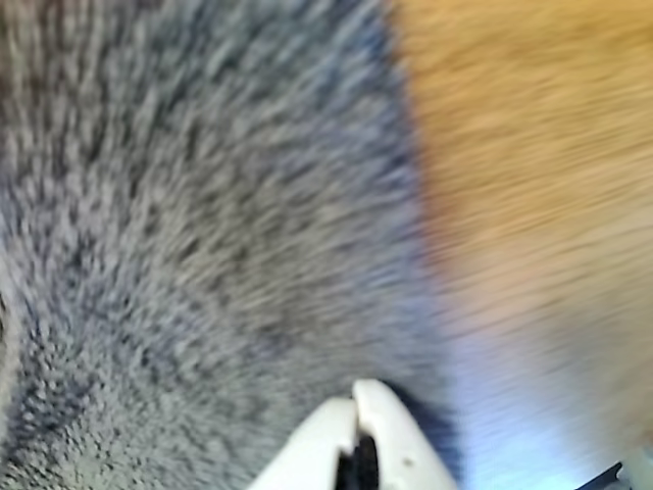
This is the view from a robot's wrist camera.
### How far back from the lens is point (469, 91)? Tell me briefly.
Maybe 73 millimeters.

